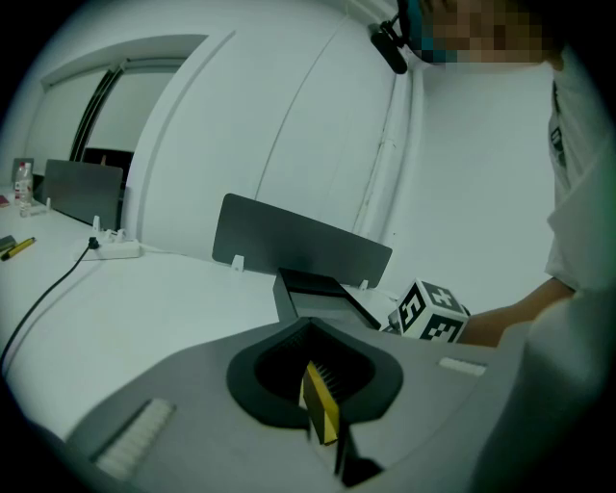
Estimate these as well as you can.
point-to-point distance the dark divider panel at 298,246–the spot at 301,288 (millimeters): 208
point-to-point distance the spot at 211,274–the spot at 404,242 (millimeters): 1067
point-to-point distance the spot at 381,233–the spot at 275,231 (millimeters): 637
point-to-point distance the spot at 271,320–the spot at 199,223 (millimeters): 476
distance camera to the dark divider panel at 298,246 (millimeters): 542
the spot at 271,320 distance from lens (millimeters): 317
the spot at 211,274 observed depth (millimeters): 402
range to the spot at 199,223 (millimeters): 502
